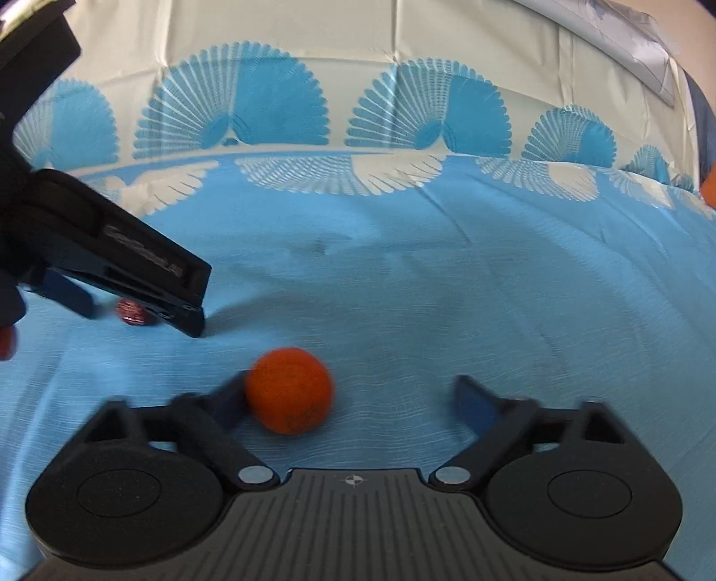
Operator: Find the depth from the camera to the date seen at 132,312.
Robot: 174 millimeters.
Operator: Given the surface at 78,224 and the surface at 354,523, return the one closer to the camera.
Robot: The surface at 354,523.
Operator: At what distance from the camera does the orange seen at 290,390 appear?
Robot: 111 millimeters.
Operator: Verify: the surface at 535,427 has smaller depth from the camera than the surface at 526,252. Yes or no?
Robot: Yes.
